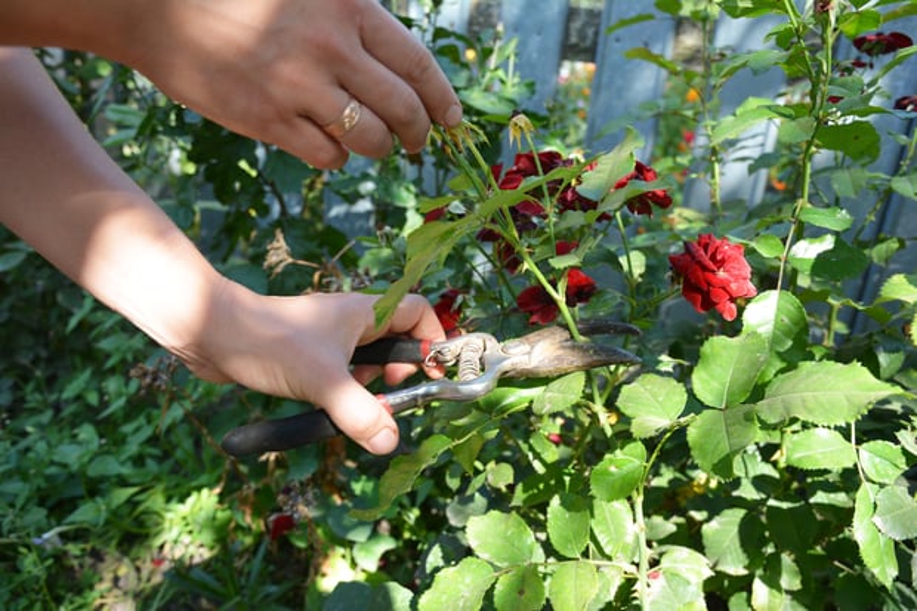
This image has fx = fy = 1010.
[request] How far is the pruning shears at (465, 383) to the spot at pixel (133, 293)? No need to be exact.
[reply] 7 in.
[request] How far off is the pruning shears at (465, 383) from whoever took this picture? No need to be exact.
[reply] 19 in.
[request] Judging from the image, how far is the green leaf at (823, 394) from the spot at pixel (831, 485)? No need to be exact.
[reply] 6 in.
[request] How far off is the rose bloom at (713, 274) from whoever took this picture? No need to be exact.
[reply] 19 in.
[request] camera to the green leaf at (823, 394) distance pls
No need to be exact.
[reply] 17 in.
